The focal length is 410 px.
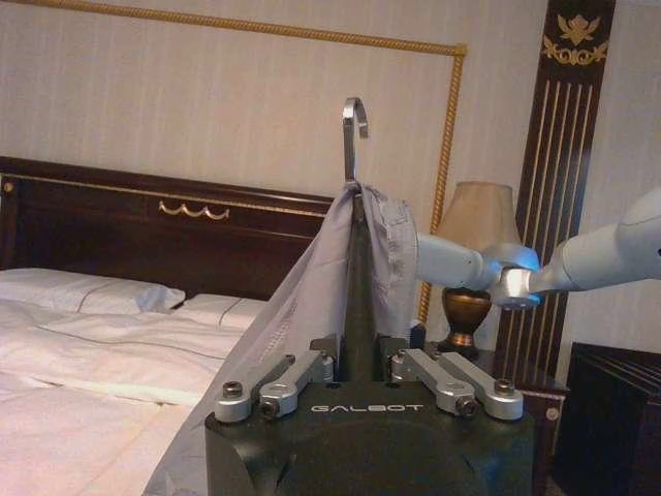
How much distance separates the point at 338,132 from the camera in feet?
6.479

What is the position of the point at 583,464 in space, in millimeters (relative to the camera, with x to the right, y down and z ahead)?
(1077, 905, 1731)

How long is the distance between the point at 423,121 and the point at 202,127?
1.077 metres

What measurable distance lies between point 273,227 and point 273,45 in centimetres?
88.7

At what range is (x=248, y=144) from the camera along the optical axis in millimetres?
1989

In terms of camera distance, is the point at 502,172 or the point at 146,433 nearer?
the point at 146,433

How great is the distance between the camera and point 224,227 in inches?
76.80

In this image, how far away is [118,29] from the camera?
78.41 inches

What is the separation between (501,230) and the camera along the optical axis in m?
1.606

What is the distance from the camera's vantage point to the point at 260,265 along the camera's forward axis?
6.402 ft

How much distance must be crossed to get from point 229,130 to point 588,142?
1.713 metres

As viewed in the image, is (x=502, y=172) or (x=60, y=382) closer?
(x=60, y=382)

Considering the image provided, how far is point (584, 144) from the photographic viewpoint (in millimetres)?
1905

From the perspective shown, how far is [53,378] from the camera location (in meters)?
0.921

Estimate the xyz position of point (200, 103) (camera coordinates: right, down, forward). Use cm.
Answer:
(-64.3, -73.4, 199.0)

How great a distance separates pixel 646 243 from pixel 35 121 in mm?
2497

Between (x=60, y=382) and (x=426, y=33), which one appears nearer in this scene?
(x=60, y=382)
